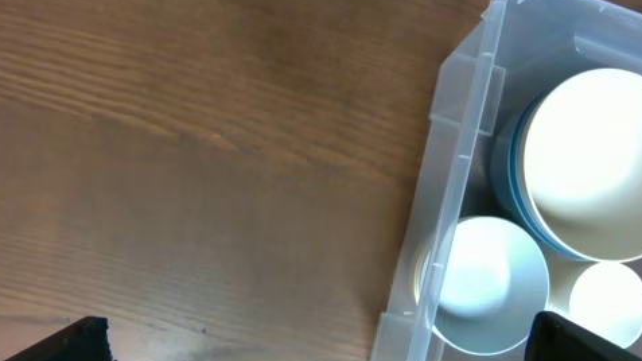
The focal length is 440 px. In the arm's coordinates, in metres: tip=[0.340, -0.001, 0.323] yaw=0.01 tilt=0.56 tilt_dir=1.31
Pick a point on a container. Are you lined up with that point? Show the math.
Container: pixel (553, 33)
Spot straight below the gripper: (250, 244)
Error right in the picture ≈ 0.262 m
Error up in the picture ≈ 0.192 m
Picture right, in the arm's axes = (cos(yaw), sin(yaw)) = (cos(0.01), sin(0.01)) = (1.000, 0.010)
Picture up, in the arm's axes = (-sin(yaw), cos(yaw)) = (-0.010, 1.000)
Move = error right * picture right + error up * picture up = 0.262 * (1.000, 0.010) + 0.192 * (-0.010, 1.000) = (0.260, 0.195) m
New position = tip + move = (0.340, -0.001) + (0.260, 0.195) = (0.600, 0.194) m
Distance to move = sqrt(0.260^2 + 0.195^2) = 0.325 m
Lined up (within 0.02 m)? 0.325 >= 0.02, so no
